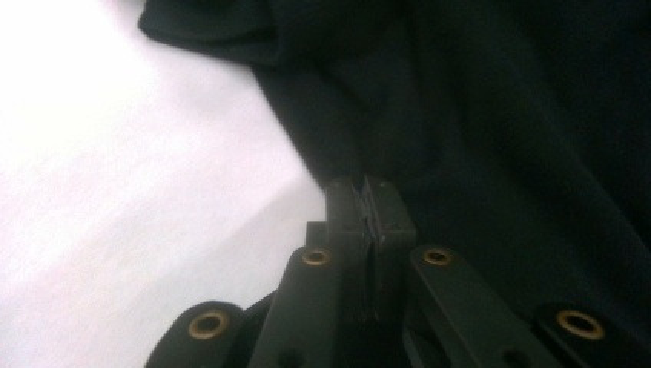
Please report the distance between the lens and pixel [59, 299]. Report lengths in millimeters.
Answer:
About 100 millimetres from the camera.
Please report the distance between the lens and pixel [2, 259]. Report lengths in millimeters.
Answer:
About 103 millimetres from the camera.
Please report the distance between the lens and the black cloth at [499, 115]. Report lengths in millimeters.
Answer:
About 138 millimetres from the camera.
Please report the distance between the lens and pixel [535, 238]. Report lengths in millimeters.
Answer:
About 121 millimetres from the camera.
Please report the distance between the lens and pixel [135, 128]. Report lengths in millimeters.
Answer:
About 127 millimetres from the camera.
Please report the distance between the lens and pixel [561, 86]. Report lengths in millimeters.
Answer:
About 165 millimetres from the camera.
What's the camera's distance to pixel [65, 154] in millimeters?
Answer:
Pixel [65, 154] sits about 120 millimetres away.
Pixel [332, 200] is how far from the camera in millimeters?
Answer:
It's 93 millimetres away.
